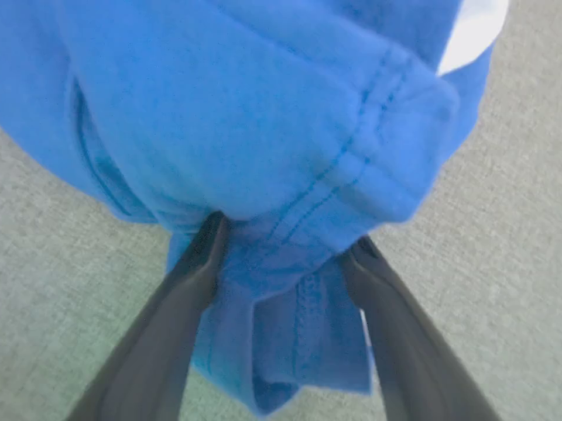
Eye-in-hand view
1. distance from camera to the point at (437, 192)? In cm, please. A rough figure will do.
13 cm.
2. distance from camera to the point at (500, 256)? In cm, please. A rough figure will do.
13 cm.
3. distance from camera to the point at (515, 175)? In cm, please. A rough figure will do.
14 cm.
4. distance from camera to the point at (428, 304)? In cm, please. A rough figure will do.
12 cm.
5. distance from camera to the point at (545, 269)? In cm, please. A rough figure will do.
13 cm.
